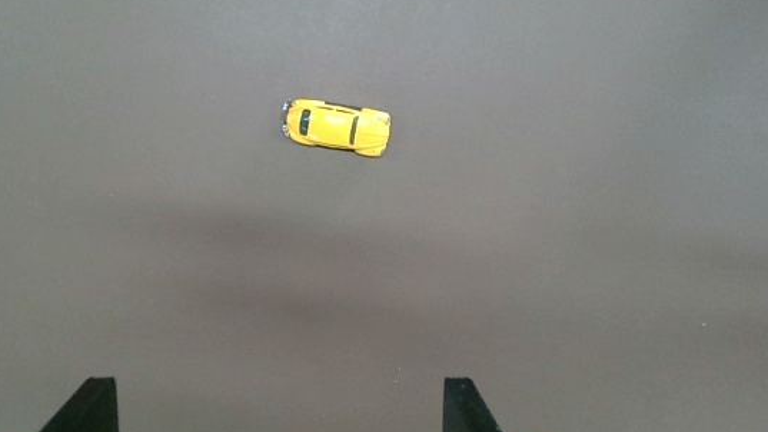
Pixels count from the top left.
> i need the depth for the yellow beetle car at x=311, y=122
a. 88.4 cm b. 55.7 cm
b. 55.7 cm
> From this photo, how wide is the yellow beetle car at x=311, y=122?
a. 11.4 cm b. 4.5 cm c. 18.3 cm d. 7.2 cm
b. 4.5 cm
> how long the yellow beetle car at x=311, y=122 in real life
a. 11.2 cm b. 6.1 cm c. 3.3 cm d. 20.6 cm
a. 11.2 cm
